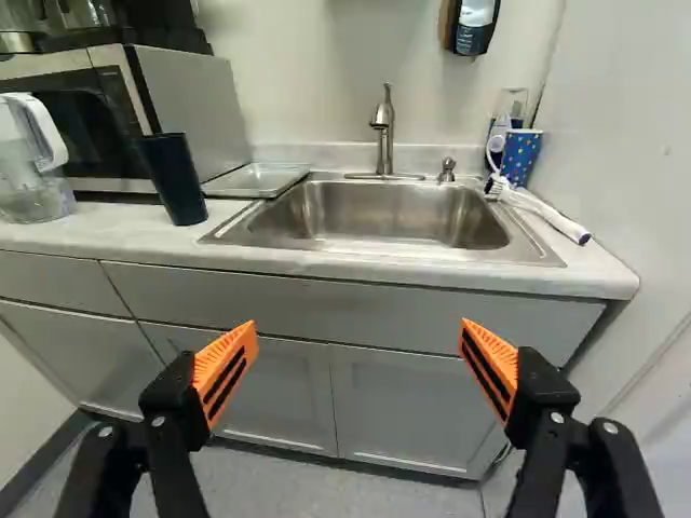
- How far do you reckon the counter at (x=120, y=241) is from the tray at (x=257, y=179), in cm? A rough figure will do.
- Straight line: 45 cm.
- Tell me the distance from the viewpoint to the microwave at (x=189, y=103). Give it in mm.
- I'd estimate 627 mm.
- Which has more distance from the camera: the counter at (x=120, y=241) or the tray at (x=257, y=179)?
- It would be the tray.
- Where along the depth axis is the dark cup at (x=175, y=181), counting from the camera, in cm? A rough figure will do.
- That's 49 cm.
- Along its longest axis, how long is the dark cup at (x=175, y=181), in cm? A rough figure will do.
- Roughly 17 cm.
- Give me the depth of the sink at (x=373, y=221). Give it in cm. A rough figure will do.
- Roughly 86 cm from the viewpoint.
